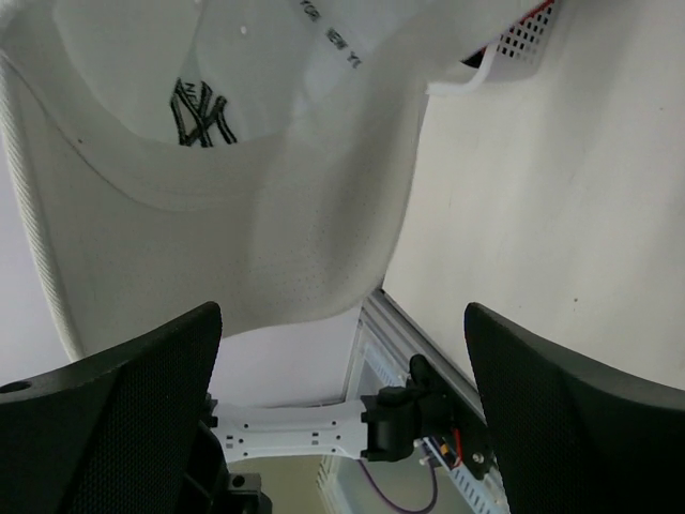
Measure how much further back the spot at pixel column 340, row 359 is relative to the spot at pixel column 497, row 122. Measure in centimetres. A rough figure will do.
36 cm

Measure how much further back the spot at pixel column 468, row 252 is relative to the spot at pixel column 157, row 296. Measure in centimetres. A rough figure will do.
42 cm

Measure how much further back the spot at pixel column 569, row 77 is relative to the spot at pixel column 316, row 150. Measure in centimetres. A rough figure will do.
26 cm

